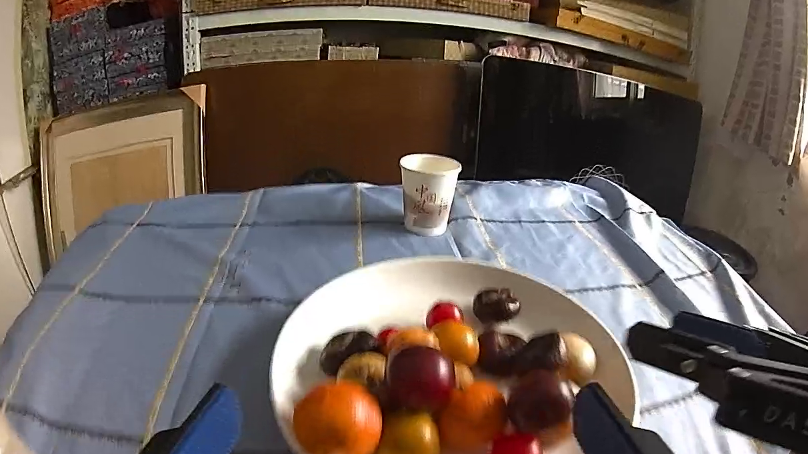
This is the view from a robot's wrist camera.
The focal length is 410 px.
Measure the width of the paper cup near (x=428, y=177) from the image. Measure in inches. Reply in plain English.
The breadth of the paper cup near (x=428, y=177) is about 2 in.
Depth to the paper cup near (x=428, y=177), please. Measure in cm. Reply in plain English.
The z-distance from the camera to the paper cup near (x=428, y=177) is 45 cm.
